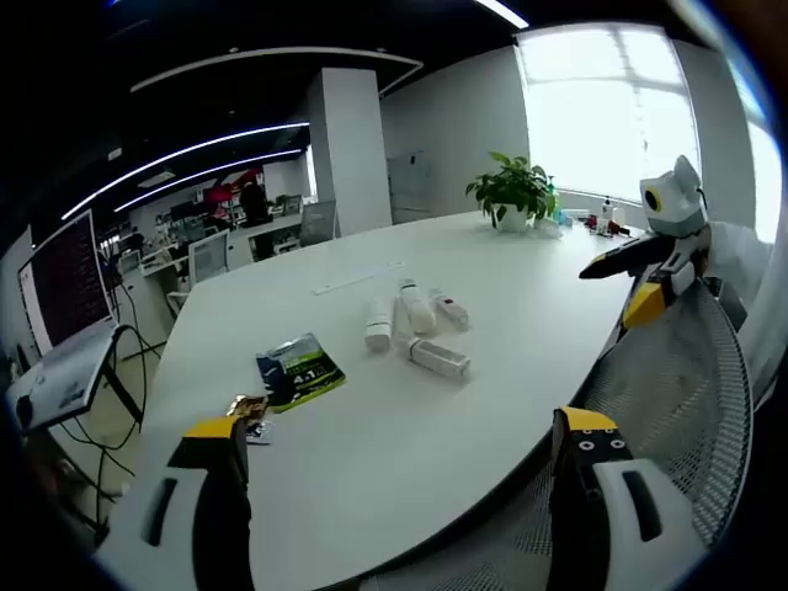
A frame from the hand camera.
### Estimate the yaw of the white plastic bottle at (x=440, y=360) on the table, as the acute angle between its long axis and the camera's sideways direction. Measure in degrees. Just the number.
47

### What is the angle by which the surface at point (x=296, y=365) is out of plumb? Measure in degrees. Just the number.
89

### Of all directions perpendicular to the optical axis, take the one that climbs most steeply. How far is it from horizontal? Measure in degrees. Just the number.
65

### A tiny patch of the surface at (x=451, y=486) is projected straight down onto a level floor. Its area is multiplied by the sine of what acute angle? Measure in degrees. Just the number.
90

